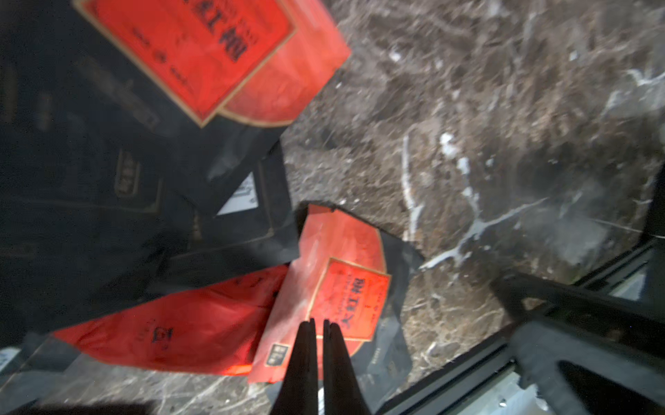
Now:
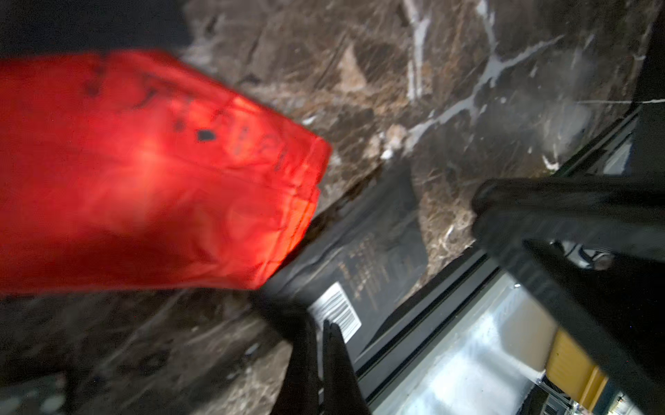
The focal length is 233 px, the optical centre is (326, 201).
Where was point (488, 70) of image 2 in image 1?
[472, 229]
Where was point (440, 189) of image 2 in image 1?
[425, 314]
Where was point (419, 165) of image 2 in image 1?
[407, 297]
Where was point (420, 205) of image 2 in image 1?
[406, 326]
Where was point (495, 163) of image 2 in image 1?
[480, 293]
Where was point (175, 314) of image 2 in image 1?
[219, 389]
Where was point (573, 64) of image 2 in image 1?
[560, 215]
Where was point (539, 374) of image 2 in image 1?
out of view
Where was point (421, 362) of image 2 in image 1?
out of view
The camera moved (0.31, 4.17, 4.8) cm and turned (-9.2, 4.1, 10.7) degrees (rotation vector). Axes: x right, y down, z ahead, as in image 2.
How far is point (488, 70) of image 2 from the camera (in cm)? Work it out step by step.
Same point in image 1: (472, 229)
Lens distortion: small, but non-square pixels can throw off triangulation
Depth by eye ≈ 13.3 cm
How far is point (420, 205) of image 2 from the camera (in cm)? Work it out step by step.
Same point in image 1: (406, 326)
Lens distortion: small, but non-square pixels can throw off triangulation
Depth by eye ≈ 13.1 cm
